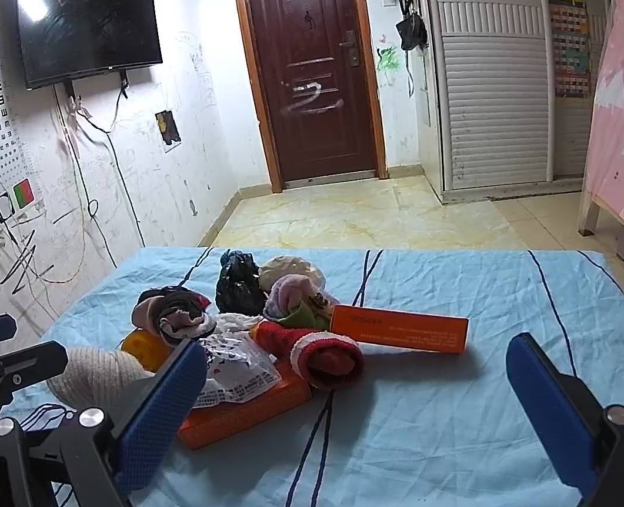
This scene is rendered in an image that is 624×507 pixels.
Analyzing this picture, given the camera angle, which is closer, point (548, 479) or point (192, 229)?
point (548, 479)

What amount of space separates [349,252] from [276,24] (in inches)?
97.33

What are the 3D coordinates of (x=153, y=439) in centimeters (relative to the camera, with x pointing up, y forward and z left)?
(-4.6, 7.6, 4.1)

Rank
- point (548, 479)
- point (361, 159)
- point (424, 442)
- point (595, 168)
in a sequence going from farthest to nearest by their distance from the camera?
point (361, 159)
point (595, 168)
point (424, 442)
point (548, 479)

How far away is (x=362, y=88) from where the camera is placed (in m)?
2.394

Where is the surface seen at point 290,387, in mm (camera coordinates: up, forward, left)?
(-84, 215, 14)

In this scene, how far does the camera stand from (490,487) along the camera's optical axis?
14.4 cm

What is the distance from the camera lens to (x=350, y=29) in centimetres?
218.3

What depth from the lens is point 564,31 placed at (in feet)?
4.876

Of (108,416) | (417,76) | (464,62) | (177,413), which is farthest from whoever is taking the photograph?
(417,76)

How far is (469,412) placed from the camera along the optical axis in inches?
7.50

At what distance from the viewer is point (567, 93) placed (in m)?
1.685

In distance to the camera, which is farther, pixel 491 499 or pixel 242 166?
pixel 242 166

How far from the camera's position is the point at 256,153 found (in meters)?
2.694

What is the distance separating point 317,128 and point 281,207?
2.141 ft

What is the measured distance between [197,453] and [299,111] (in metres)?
2.609

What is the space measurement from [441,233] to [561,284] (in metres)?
1.660

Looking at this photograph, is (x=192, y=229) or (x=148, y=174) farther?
(x=192, y=229)

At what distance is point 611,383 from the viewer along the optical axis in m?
0.167

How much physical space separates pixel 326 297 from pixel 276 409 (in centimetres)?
9.0

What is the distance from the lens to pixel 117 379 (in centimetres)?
19.2

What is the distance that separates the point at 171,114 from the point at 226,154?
82.8cm

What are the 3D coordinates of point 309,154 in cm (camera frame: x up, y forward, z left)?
(74.9, 269.1, 2.6)
